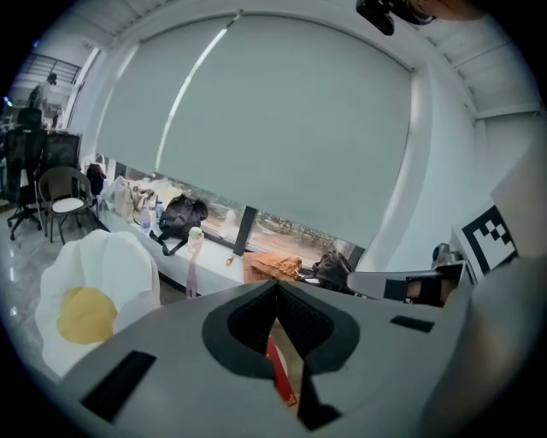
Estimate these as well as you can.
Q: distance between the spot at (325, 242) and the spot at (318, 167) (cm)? 67.4 centimeters.
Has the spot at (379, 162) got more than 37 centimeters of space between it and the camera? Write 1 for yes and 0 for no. 1
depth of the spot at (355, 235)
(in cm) 80.4 centimeters.
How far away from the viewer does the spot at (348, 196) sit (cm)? 74.9 centimeters.
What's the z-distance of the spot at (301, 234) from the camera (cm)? 108.9 centimeters.
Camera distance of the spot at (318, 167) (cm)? 71.6 centimeters.
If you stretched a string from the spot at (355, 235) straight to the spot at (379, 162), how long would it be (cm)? 52.6 centimeters.
